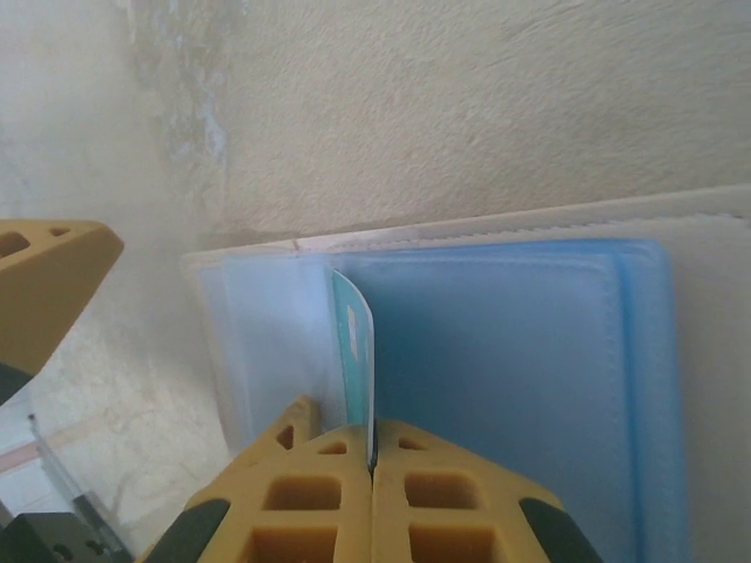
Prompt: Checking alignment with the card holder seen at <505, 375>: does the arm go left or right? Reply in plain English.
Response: Going by the photo, right.

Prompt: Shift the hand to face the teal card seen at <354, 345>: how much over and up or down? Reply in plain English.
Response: Approximately 0.6 cm left and 0.4 cm up.

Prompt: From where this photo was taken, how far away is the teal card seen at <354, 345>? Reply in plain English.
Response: Its depth is about 11.8 cm.

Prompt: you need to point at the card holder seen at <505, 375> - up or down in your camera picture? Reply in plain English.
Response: Camera frame says up.

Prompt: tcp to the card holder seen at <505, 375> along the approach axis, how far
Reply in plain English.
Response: Around 0.5 cm forward.

